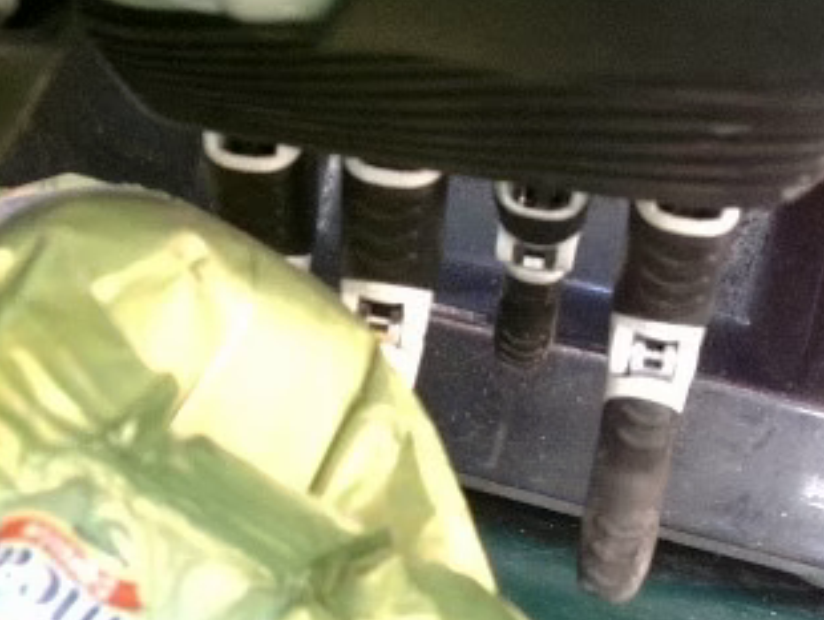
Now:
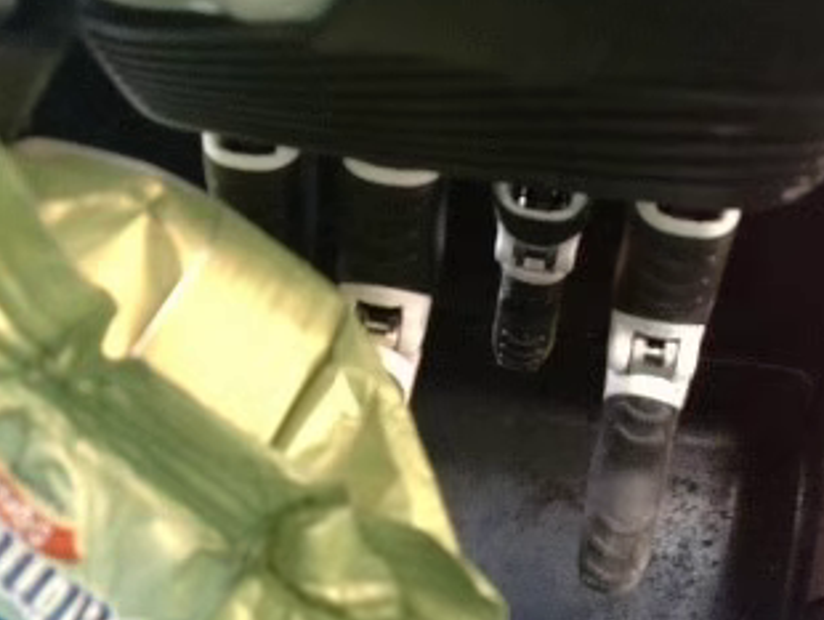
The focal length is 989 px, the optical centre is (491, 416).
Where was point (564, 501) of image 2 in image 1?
hidden
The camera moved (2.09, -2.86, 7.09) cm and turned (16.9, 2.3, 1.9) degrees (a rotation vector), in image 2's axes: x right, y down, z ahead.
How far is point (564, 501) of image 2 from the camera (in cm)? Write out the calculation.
Same point in image 1: hidden, so can't triangulate
Depth by eye ≈ 44.7 cm
